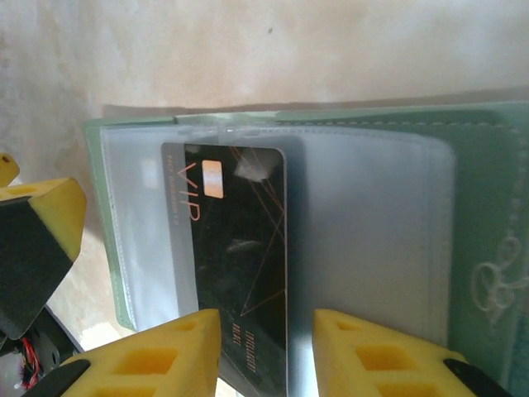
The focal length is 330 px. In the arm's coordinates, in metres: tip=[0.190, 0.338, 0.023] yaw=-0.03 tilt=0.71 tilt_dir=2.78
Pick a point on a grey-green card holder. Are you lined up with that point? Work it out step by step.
Grey-green card holder: pixel (488, 215)
Spot straight below the gripper: (275, 318)
Offset right in the image ≈ 0.047 m
Offset up in the image ≈ 0.038 m
Image right, in the arm's axes = (cos(yaw), sin(yaw)) = (cos(-0.03), sin(-0.03)) = (1.000, -0.030)
Image up, in the arm's axes = (-sin(yaw), cos(yaw)) = (0.030, 1.000)
Move = offset right * image right + offset up * image up = 0.047 * (1.000, -0.030) + 0.038 * (0.030, 1.000) = (0.048, 0.037) m
Goal = tip + move = (0.190, 0.338) + (0.048, 0.037) = (0.238, 0.375) m
Length of the move = sqrt(0.048^2 + 0.037^2) = 0.061 m
Lined up (within 0.02 m)? 0.061 >= 0.02, so no
